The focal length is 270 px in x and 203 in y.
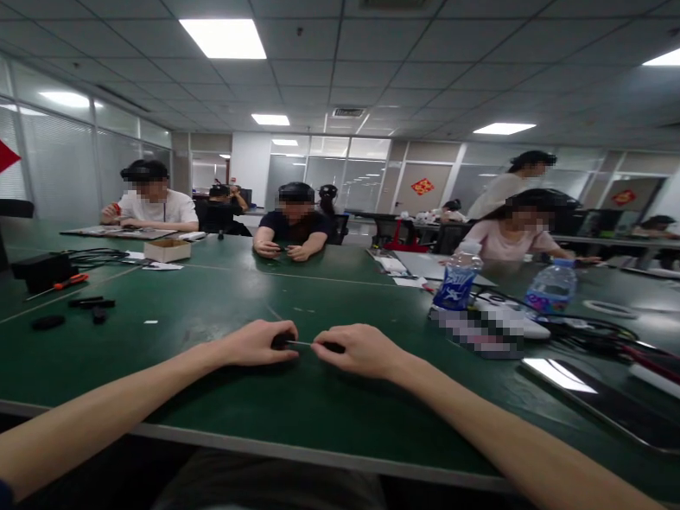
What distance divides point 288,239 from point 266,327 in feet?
3.71

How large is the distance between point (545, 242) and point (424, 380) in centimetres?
183.8

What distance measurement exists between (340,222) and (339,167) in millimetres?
3557

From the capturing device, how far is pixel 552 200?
1.48 metres

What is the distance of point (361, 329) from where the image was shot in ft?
1.30

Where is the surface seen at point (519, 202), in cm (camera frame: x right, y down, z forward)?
(88.4, -36.1, 160.2)

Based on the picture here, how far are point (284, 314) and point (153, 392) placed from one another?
0.31 meters

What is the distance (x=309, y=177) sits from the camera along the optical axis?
570.9 cm

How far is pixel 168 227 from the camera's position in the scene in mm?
1302

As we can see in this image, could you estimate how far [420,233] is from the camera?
14.210 feet

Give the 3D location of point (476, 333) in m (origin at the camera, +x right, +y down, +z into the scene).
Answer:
(0.277, 0.219, 0.662)

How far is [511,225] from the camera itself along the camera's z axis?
1.63 meters

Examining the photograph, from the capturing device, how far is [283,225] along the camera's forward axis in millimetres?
1398

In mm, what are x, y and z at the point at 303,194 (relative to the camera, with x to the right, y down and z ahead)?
(-184, -391, 1280)

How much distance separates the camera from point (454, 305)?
0.70m

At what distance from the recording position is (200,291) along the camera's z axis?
2.014ft
